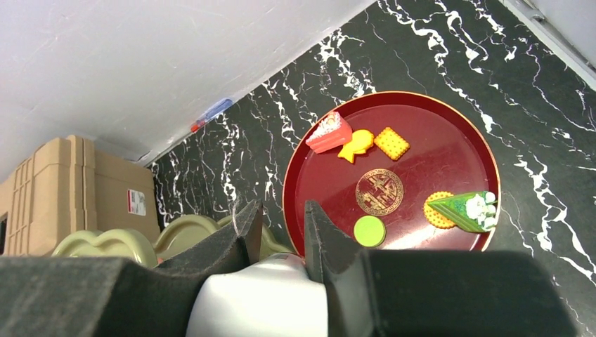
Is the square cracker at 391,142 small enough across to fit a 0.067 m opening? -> Yep.
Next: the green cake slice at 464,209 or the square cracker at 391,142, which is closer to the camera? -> The green cake slice is nearer.
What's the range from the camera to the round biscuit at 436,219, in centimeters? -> Maybe 39.4 cm.
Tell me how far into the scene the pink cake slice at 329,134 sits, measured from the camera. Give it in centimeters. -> Looks like 47.0 cm.
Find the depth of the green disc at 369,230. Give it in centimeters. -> Depth: 43.5 cm.
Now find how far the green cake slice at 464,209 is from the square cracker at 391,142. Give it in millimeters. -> Straight line: 144 mm.
